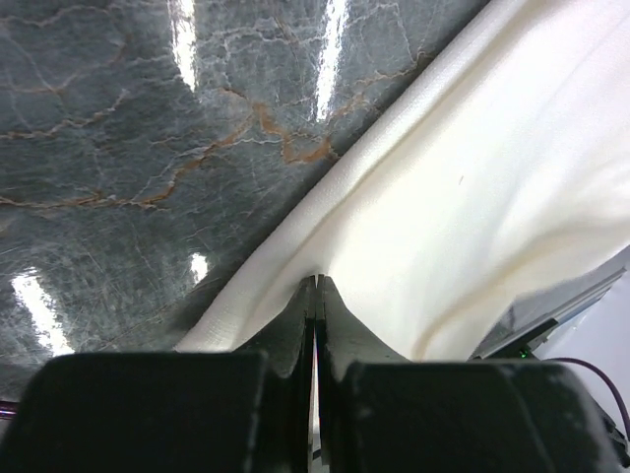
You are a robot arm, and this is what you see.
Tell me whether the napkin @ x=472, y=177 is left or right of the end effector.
right
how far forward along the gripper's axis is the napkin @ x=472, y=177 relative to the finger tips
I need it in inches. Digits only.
1.9
